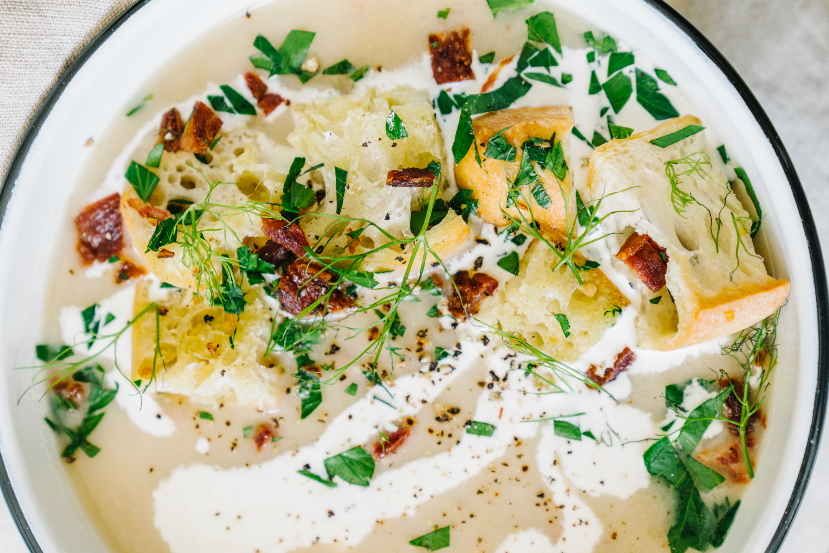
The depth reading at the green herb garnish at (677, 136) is 11.1 cm.
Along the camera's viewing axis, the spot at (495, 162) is 10.6 cm out.
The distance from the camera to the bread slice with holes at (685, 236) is 10.9 cm.
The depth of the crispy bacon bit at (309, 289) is 11.4 cm.
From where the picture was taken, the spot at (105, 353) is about 12.6 cm away.
